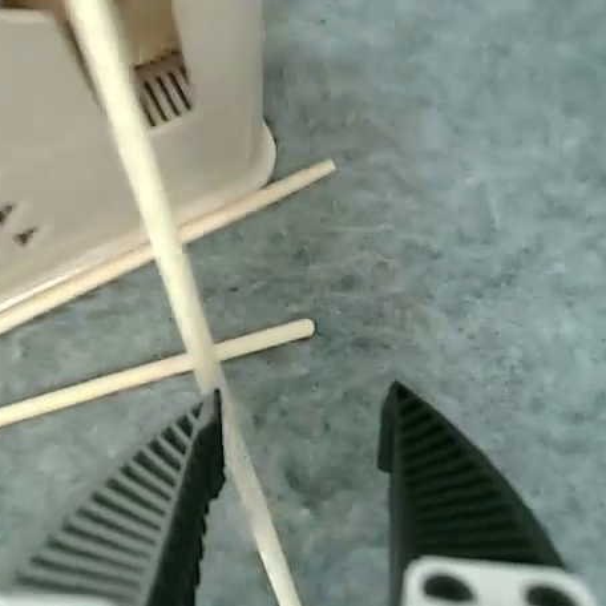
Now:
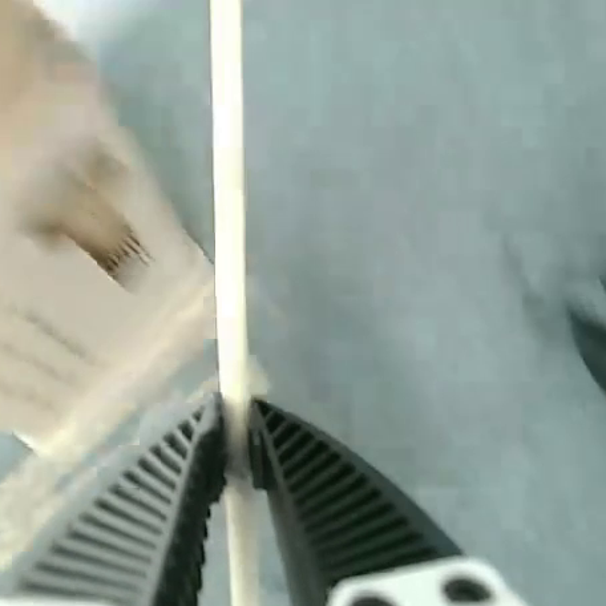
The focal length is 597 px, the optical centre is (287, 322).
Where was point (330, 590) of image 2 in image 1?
on the gripper
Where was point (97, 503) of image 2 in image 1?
on the gripper
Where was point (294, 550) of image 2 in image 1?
on the gripper
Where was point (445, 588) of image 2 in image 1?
on the gripper
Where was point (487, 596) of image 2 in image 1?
on the gripper
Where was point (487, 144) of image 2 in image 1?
out of view
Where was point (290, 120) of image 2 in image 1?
out of view
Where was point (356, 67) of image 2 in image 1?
out of view
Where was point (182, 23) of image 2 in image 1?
out of view
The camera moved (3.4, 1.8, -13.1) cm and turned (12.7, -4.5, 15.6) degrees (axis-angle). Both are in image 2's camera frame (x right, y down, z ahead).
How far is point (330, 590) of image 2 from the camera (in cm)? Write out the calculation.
In image 1: it moves with the camera, so can't triangulate
Depth by eye ≈ 7.9 cm
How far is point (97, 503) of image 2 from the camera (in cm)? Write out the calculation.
In image 1: it moves with the camera, so can't triangulate
Depth by eye ≈ 9.4 cm
